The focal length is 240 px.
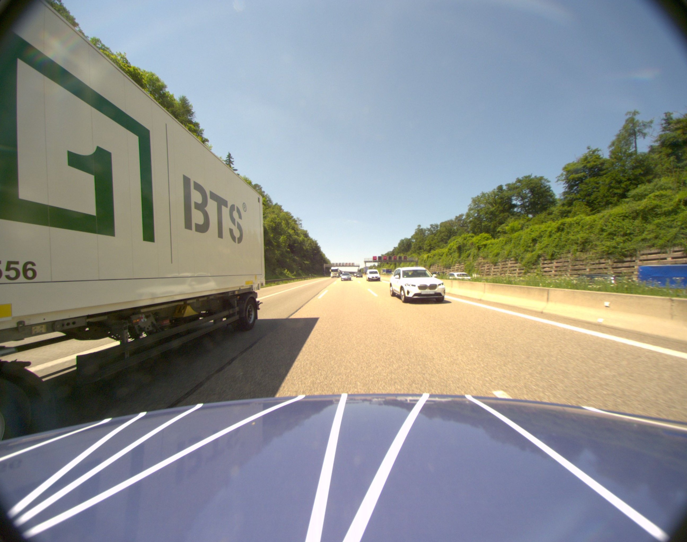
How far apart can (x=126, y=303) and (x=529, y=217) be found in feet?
306

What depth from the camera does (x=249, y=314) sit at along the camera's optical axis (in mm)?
6711

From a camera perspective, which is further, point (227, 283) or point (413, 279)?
point (413, 279)

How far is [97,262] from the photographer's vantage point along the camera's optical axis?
2572mm

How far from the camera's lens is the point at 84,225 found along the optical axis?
8.05ft

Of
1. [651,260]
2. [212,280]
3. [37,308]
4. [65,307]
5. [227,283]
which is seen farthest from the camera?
[651,260]

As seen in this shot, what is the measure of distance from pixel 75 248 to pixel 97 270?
0.29 metres

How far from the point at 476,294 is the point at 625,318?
251 inches

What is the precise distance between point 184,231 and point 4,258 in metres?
2.17

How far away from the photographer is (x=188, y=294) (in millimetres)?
4023

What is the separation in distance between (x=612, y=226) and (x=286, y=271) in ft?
184

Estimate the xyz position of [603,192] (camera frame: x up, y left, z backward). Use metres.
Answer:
(18.02, -57.43, -53.59)

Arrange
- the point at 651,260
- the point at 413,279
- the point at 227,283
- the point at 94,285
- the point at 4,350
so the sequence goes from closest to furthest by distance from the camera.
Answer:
1. the point at 4,350
2. the point at 94,285
3. the point at 227,283
4. the point at 413,279
5. the point at 651,260

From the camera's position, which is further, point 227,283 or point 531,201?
point 531,201

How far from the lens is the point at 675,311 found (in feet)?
15.2

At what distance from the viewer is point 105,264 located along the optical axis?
2.64 m

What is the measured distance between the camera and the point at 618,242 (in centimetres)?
2633

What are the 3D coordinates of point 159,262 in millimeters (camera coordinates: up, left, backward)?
(159, 2630, -3427)

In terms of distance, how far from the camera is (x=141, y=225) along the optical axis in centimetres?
313

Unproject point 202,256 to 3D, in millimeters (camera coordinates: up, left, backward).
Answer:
(327, 2631, -4455)

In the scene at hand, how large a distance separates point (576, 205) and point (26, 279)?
299ft

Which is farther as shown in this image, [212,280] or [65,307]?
[212,280]

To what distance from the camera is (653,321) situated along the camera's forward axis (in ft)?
16.3
